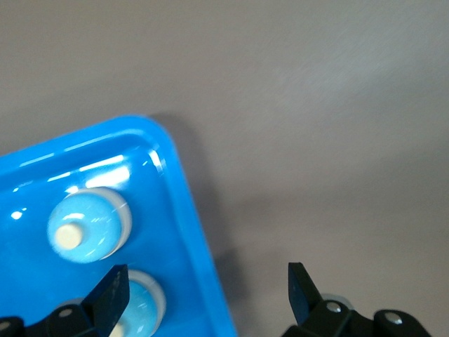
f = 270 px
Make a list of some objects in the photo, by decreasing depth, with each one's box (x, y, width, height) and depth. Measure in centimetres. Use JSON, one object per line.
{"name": "blue plastic tray", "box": [0, 117, 236, 220], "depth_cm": 24.0}
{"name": "light blue lidded jar", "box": [47, 187, 85, 76], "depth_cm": 21.2}

